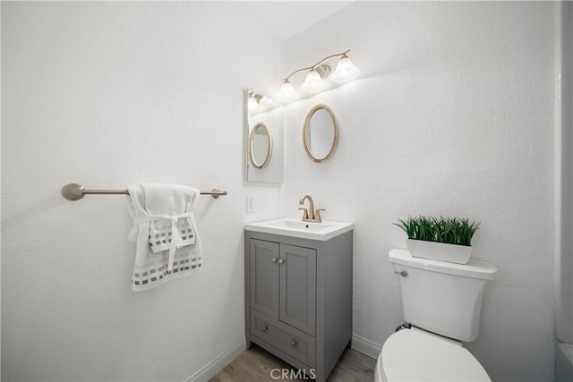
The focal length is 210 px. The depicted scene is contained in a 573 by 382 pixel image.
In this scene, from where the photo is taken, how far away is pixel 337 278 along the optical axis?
1290 millimetres

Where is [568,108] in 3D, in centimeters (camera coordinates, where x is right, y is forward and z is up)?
(120, 91, 35)

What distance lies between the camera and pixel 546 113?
3.24 ft

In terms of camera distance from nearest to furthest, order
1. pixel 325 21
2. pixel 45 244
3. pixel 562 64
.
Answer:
pixel 45 244 < pixel 562 64 < pixel 325 21

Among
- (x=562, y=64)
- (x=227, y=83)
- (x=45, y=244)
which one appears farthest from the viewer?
(x=227, y=83)

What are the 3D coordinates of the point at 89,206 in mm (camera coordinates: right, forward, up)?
(-780, 842, -60)

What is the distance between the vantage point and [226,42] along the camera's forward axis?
1.40 meters

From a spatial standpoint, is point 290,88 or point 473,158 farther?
point 290,88

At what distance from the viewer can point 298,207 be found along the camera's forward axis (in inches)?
70.9

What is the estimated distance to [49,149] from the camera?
0.76m

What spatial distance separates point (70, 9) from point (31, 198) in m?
0.71

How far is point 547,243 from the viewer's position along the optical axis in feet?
3.24

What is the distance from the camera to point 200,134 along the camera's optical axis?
123cm

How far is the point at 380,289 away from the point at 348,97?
4.45 feet

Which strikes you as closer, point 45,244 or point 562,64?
point 45,244

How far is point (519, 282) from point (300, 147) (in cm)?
151

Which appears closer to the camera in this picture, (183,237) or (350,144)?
(183,237)

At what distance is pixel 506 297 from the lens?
1.06m

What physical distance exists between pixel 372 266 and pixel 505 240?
688 mm

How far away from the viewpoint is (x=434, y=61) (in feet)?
4.11

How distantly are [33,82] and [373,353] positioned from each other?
2162 mm

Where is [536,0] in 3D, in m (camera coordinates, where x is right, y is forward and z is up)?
(1.18, 1.01, 0.90)

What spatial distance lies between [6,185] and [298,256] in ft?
3.87
